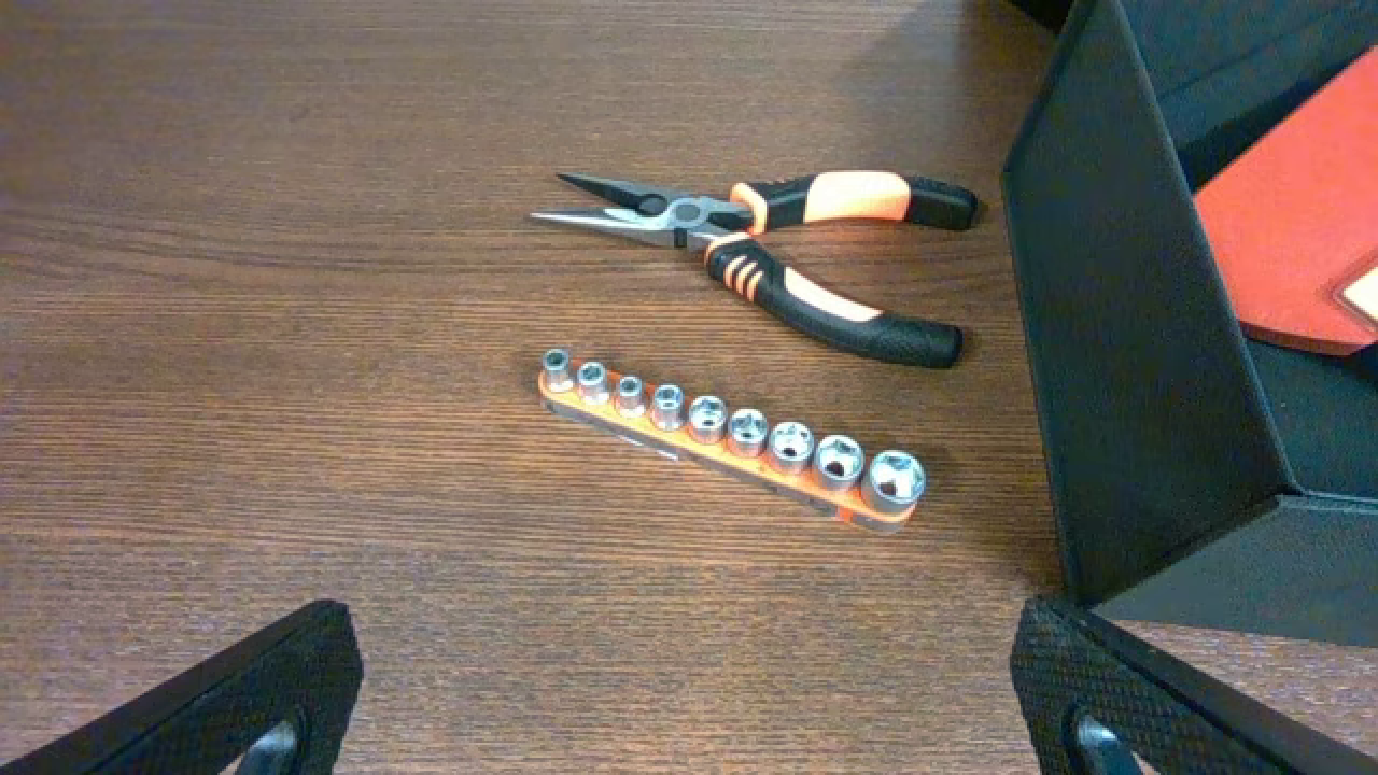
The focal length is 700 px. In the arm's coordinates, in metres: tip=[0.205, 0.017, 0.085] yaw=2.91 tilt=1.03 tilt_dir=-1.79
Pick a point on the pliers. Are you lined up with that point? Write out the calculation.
Pliers: pixel (662, 216)
Going straight down, the gripper lands at: (693, 733)
Gap right in the image ≈ -0.012 m
Gap up in the image ≈ 0.174 m
Image right, in the arm's axes = (cos(yaw), sin(yaw)) = (cos(2.91), sin(2.91)) = (-0.973, 0.230)
Image up, in the arm's axes = (-sin(yaw), cos(yaw)) = (-0.230, -0.973)
Move = gap right * image right + gap up * image up = -0.012 * (-0.973, 0.230) + 0.174 * (-0.230, -0.973) = (-0.028, -0.172) m
Target = tip + move = (0.205, 0.017) + (-0.028, -0.172) = (0.177, -0.155) m
Length of the move = sqrt((-0.028)^2 + (-0.172)^2) = 0.174 m
Lined up (within 0.02 m)? 0.174 >= 0.02, so no
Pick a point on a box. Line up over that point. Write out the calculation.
Box: pixel (1213, 427)
Going straight down, the gripper lands at: (693, 733)
Gap right in the image ≈ 0.106 m
Gap up in the image ≈ 0.047 m
Image right, in the arm's axes = (cos(yaw), sin(yaw)) = (cos(2.91), sin(2.91)) = (-0.973, 0.230)
Image up, in the arm's axes = (-sin(yaw), cos(yaw)) = (-0.230, -0.973)
Move = gap right * image right + gap up * image up = 0.106 * (-0.973, 0.230) + 0.047 * (-0.230, -0.973) = (-0.114, -0.021) m
Target = tip + move = (0.205, 0.017) + (-0.114, -0.021) = (0.091, -0.004) m
Length of the move = sqrt((-0.114)^2 + (-0.021)^2) = 0.116 m
Lined up before the move (within 0.02 m)? 0.116 >= 0.02, so no
